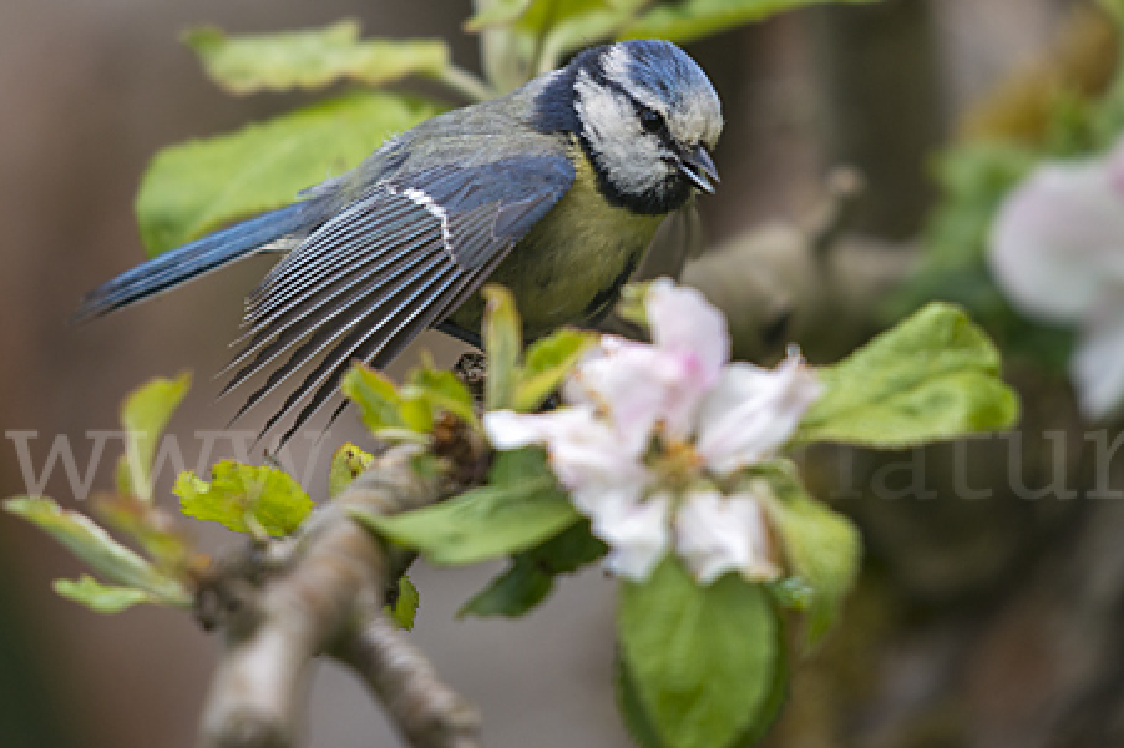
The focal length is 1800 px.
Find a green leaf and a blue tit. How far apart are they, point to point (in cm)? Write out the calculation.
Green leaf: pixel (262, 165), depth ≈ 24.1 cm
Blue tit: pixel (462, 220), depth ≈ 22.6 cm
Offset in the image plane ≈ 2.9 cm
Depth offset = 24.1 − 22.6 = 1.5 cm
Distance = √(offset in the image plane² + depth offset²) = √(2.9² + 1.5²) = 3.3 cm
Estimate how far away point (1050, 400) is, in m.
0.379
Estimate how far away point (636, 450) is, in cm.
18.0
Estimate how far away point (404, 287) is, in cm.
21.5
